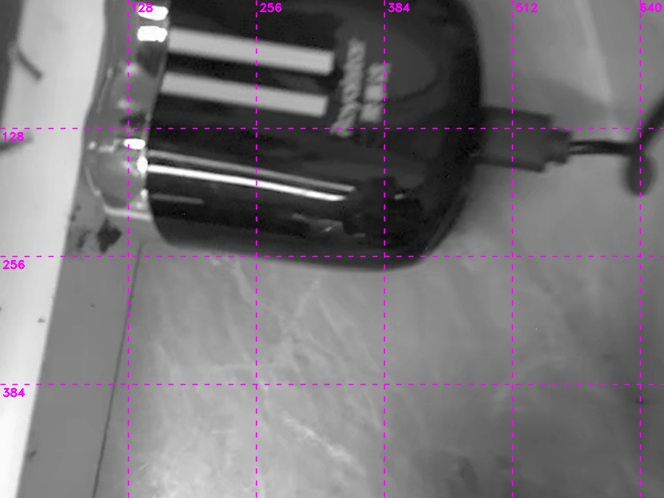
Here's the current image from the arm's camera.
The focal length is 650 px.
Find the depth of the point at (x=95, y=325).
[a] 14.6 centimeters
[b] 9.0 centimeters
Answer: a
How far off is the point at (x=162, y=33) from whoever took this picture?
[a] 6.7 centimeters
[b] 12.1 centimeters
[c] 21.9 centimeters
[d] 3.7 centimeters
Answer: b
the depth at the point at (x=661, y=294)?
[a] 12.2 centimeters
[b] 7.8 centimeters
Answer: a
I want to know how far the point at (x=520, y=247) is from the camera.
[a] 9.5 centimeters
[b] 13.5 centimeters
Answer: b
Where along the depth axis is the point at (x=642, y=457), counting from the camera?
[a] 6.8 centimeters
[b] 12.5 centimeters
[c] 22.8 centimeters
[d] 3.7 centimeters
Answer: b
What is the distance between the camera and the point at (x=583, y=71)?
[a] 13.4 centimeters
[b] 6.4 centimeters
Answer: a
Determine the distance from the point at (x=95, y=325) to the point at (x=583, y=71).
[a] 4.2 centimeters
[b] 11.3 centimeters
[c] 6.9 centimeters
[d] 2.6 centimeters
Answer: b
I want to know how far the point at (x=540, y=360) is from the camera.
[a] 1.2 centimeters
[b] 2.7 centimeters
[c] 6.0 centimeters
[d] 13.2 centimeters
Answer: d
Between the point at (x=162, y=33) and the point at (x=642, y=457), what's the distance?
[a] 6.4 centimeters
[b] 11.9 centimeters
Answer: b
